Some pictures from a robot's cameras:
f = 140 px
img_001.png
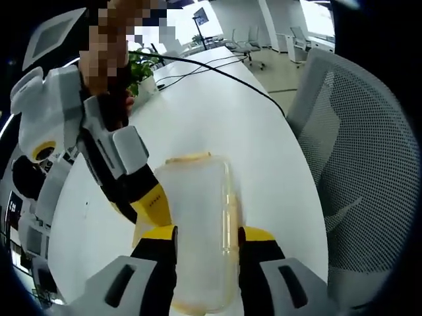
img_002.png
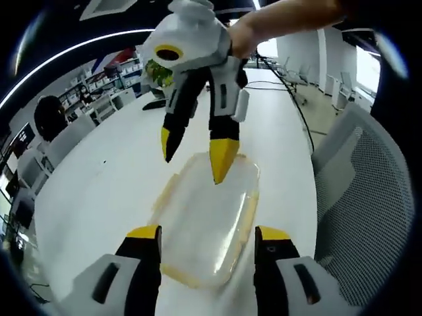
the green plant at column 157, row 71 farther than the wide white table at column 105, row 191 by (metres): 0.335
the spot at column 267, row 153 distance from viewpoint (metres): 0.299
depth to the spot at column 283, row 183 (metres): 0.236
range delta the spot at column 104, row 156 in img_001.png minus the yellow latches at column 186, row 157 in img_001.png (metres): -0.194
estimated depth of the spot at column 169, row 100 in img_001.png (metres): 0.512
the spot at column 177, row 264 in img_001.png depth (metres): 0.159
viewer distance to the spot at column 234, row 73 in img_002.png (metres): 0.112
